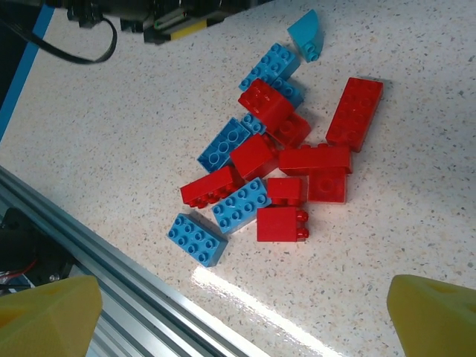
[request] i want the light-blue studded plastic brick at pixel (235, 211) where the blue brick at pixel (216, 156) is. how far left/right, up/down and forward/back in camera terms? Report lengths in centimetres. Positive means left and up and forward.
[reply] +2.2, +5.9, +2.9
[request] Would the gripper, opening to 6 cm, be wide enough for the light-blue studded plastic brick at pixel (235, 211)? Write 1 for yes and 0 for no.
[reply] 1
